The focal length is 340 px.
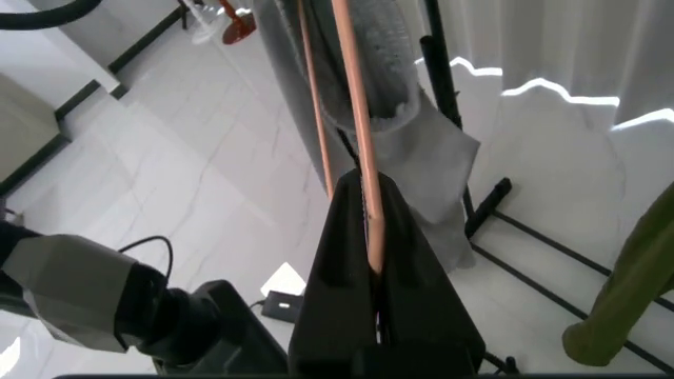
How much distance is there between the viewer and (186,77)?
281.5 centimetres

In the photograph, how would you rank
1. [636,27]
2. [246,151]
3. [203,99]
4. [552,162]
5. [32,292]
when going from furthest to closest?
[203,99]
[246,151]
[552,162]
[636,27]
[32,292]

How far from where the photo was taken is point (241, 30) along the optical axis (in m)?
2.883

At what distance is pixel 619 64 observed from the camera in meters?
1.097

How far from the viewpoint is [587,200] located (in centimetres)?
109.4

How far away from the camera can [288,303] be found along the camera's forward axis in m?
1.269

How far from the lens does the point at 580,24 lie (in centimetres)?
108.5

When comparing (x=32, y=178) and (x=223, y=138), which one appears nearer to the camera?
(x=223, y=138)

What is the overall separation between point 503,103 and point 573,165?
15.77 inches

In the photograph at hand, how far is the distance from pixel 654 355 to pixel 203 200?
72.60 inches

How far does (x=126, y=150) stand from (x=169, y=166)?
0.617 m

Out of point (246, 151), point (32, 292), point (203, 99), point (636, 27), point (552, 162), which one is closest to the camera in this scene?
point (32, 292)

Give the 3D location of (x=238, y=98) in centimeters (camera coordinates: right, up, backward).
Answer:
(-65.5, 62.0, -229.9)

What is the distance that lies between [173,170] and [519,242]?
76.00 inches

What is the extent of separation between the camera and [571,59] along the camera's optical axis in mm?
1201

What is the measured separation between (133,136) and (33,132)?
3.277ft

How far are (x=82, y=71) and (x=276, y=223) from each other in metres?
2.937

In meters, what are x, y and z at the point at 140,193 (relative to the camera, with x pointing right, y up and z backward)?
(-1.218, -0.022, -2.110)

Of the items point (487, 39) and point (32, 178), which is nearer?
point (487, 39)

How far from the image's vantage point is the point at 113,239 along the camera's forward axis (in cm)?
194.8

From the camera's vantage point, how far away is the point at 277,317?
1265mm

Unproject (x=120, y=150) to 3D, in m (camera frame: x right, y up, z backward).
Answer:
(-1.619, 0.300, -2.539)

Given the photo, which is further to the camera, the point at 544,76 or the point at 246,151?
the point at 246,151
